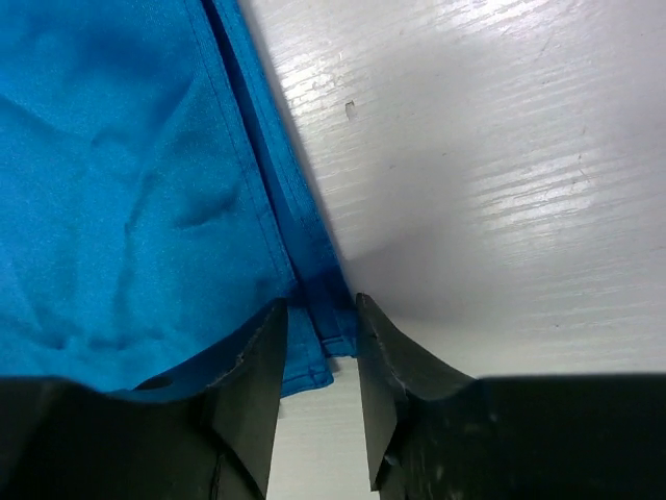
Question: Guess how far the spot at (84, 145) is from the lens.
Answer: about 6.0 inches

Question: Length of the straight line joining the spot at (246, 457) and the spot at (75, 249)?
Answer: about 5.4 inches

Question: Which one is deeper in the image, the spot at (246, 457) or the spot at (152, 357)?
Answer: the spot at (152, 357)

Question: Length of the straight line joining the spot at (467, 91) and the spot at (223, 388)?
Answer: about 4.0 inches

